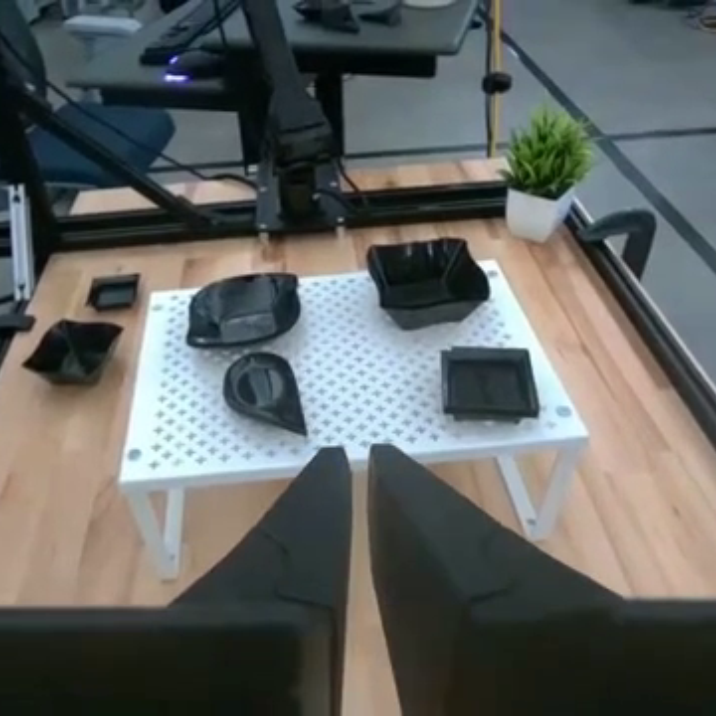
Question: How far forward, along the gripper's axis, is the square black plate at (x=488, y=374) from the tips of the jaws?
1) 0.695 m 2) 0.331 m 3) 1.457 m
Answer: 2

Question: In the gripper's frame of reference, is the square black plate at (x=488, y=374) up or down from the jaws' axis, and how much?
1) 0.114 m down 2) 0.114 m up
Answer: 1

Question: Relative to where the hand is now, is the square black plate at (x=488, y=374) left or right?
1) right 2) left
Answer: 1

